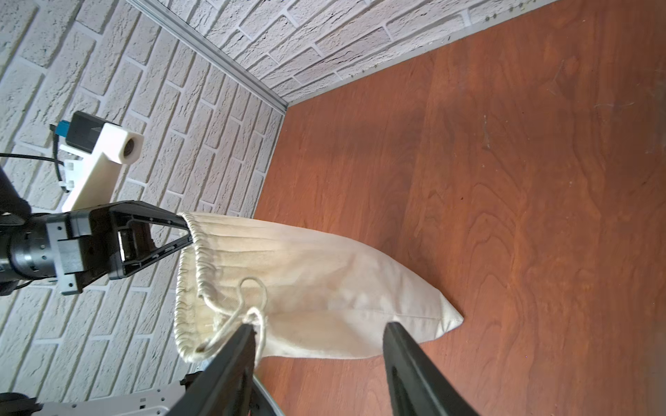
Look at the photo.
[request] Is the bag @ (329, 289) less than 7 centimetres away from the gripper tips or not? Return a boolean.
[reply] False
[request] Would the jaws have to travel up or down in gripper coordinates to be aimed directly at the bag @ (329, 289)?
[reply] Down
